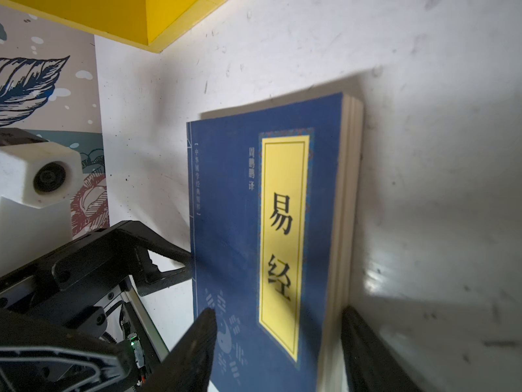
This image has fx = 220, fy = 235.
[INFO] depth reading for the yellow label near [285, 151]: 0.092m
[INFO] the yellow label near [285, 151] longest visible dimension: 0.089m
